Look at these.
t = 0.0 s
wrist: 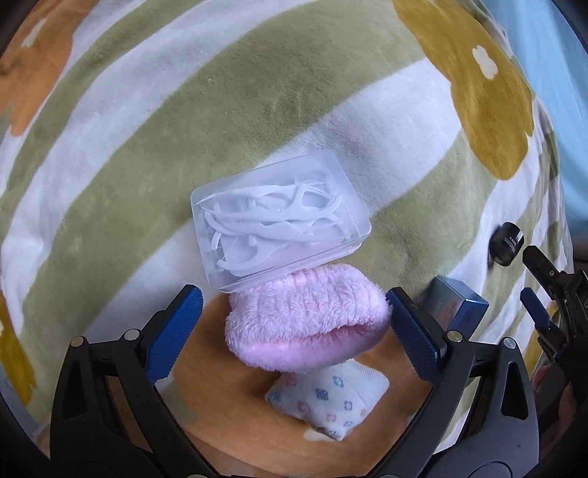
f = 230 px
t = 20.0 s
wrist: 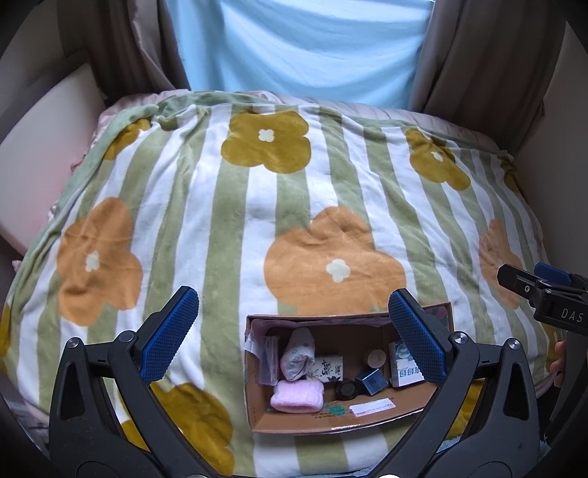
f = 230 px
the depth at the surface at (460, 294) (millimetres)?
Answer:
462
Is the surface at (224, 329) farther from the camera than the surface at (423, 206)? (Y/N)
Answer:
N
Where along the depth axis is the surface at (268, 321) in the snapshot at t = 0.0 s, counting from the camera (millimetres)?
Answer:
90
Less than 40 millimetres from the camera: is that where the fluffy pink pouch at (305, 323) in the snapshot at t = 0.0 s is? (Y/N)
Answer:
N
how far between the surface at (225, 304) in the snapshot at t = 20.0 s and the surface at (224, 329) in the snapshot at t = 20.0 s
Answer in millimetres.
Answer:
46
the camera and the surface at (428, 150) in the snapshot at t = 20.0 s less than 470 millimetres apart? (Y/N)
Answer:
N
